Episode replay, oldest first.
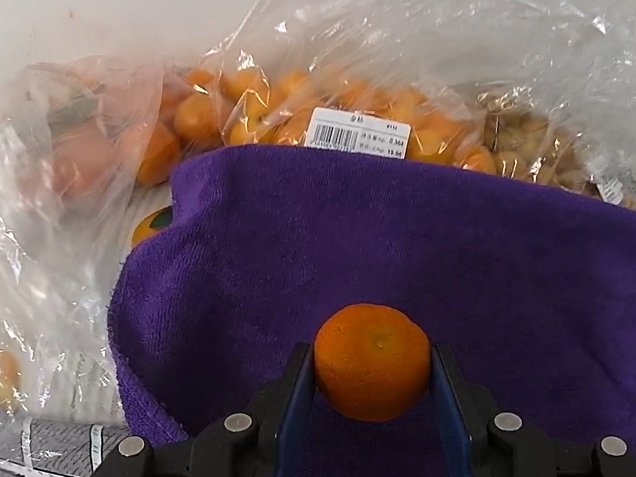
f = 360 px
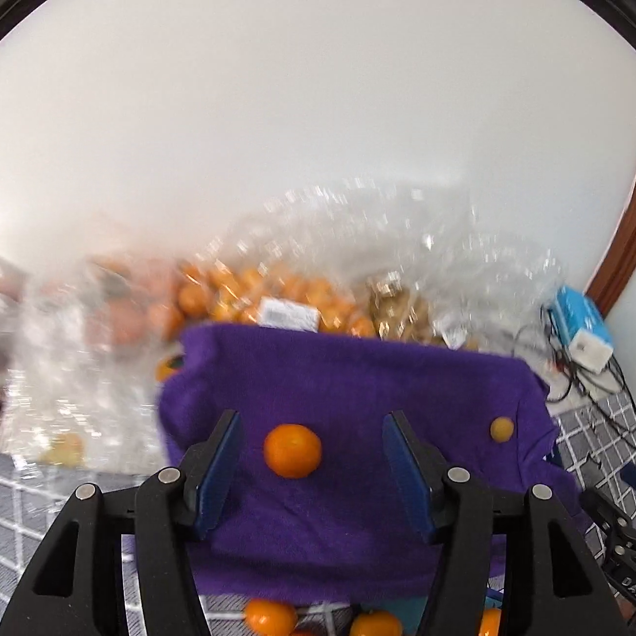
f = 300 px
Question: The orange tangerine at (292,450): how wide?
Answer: 1.6 inches

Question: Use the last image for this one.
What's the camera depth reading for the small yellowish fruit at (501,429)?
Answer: 9.0 inches

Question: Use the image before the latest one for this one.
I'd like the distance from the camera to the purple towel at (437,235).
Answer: 7.2 inches

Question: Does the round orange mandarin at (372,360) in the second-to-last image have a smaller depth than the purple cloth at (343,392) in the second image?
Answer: yep

